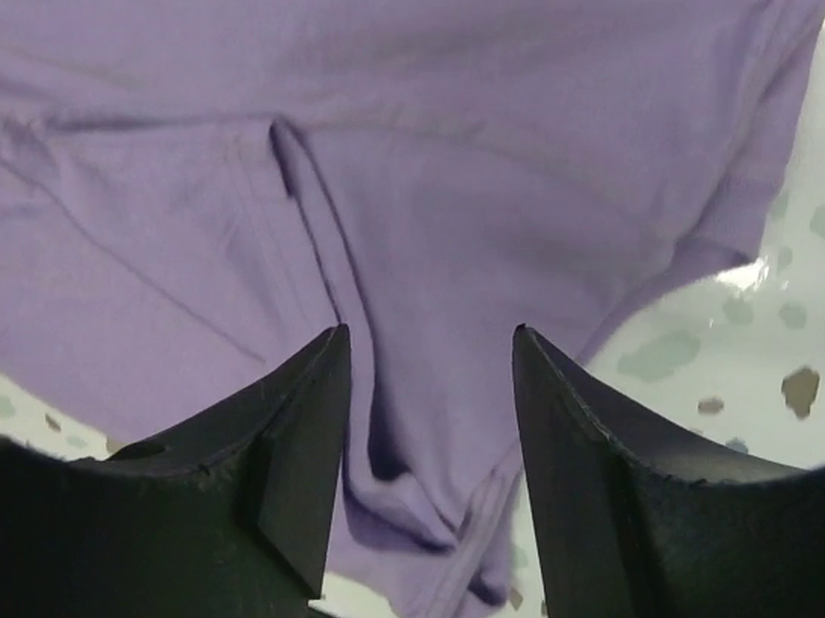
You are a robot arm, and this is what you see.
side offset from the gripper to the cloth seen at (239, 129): Left 0.061 m.
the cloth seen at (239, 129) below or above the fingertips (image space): Above.
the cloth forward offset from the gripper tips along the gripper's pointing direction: 0.073 m.
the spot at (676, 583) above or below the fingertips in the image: Below.
